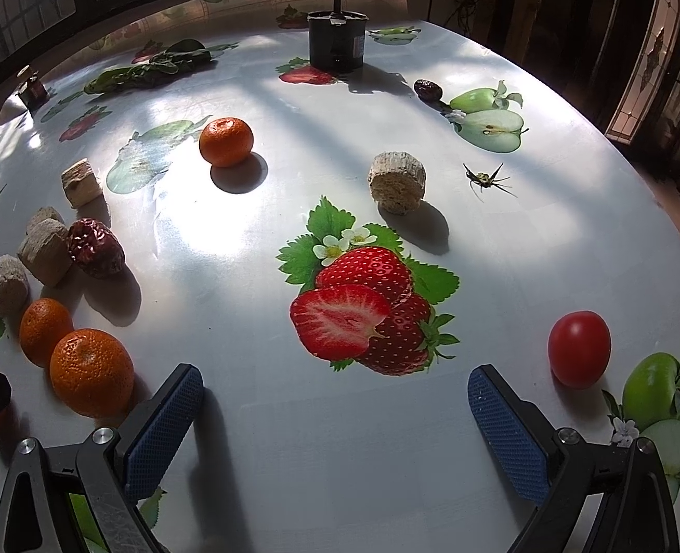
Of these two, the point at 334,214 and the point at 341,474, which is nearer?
the point at 341,474

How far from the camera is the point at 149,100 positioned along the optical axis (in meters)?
0.253

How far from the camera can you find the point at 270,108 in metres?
0.224

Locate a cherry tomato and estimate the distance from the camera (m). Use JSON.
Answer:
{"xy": [579, 356], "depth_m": 0.094}

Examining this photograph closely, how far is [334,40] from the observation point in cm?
24.8

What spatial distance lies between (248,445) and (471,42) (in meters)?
0.417

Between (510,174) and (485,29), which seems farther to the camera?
(485,29)

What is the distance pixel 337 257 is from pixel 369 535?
11.5 centimetres

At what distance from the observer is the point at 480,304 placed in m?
0.131

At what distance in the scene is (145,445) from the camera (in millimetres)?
64

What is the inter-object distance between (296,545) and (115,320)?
12.3 centimetres

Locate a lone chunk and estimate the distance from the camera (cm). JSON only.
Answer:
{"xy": [397, 182], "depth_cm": 14.3}

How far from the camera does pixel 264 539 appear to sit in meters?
0.079

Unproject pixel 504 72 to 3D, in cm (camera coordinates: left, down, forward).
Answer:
(-15.5, -19.1, 22.6)

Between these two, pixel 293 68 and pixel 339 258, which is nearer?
pixel 339 258

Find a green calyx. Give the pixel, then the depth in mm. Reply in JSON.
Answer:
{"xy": [484, 179], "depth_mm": 178}

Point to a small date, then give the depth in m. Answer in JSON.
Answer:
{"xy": [429, 90], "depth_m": 0.230}

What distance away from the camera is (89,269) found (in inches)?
4.66

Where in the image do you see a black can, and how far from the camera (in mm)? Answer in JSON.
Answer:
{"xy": [338, 41], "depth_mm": 248}

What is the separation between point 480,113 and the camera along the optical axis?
0.727ft

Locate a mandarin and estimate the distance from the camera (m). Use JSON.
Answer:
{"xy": [92, 379], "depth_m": 0.082}

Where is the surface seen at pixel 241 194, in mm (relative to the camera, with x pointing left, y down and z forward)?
(54, -45, 167)

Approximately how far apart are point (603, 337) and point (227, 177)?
207 mm
